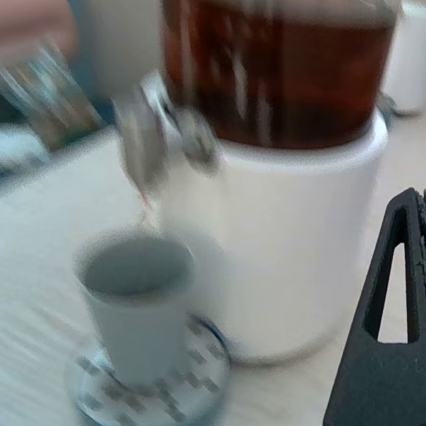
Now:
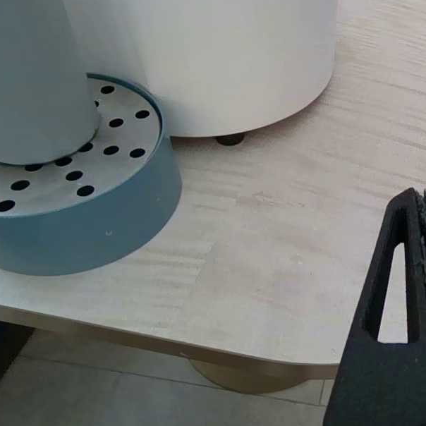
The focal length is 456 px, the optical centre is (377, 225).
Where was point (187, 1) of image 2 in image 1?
[261, 295]
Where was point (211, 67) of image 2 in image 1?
[267, 325]
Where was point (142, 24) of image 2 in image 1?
[231, 304]
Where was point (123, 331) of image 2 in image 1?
out of view
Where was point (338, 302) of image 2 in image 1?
out of view
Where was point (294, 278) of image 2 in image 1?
out of view
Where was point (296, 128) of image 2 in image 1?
[315, 354]
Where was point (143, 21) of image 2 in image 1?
[232, 303]
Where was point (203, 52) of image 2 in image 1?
[264, 318]
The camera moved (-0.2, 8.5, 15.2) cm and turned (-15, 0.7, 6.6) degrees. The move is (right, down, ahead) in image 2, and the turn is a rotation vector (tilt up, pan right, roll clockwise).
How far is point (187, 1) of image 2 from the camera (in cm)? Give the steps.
Same point in image 1: (261, 295)
Lens distortion: small
Without the rotation = (261, 295) rotated by (15, -0.7, -6.6) degrees = (258, 188)
Disparity in y = 188 - 1 = 187 px
Pixels from centre = 188 - 225 = -37 px
Depth = (focal length × move down - pixels from centre × move ahead) / disparity = (456 × 8.5 - (-37) × 15.2) / 187 = (3876 - (-562.4)) / 187 = 4438.4 / 187 = 23.7 cm
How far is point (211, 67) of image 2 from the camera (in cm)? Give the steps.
Same point in image 1: (267, 325)
Lens distortion: small
Without the rotation = (267, 325) rotated by (15, -0.7, -6.6) degrees = (269, 216)
Disparity in y = 216 - 67 = 149 px
Pixels from centre = 216 - 225 = -9 px
Depth = (focal length × move down - pixels from centre × move ahead) / disparity = (456 × 8.5 - (-9) × 15.2) / 149 = (3876 - (-136.8)) / 149 = 4012.8 / 149 = 26.9 cm
